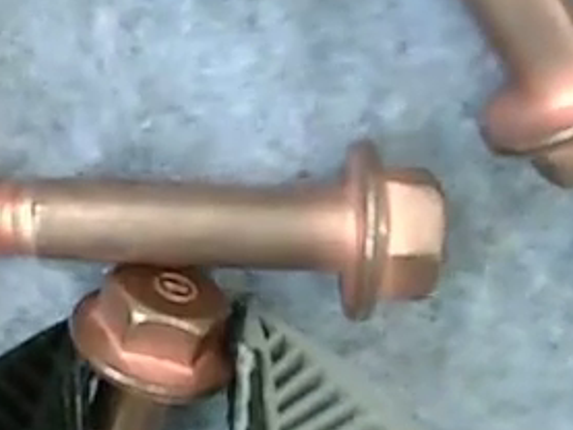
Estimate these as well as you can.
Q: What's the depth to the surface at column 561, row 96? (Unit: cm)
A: 10.7cm
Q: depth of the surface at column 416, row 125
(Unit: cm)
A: 11.3cm
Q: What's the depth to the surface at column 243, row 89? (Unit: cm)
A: 10.8cm
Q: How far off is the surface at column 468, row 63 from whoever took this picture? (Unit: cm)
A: 11.1cm
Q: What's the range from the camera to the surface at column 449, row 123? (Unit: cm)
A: 11.3cm
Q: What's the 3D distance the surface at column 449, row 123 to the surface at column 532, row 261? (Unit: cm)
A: 2.2cm
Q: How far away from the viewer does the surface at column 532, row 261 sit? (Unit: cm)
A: 12.2cm
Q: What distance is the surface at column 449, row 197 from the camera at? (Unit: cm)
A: 11.8cm
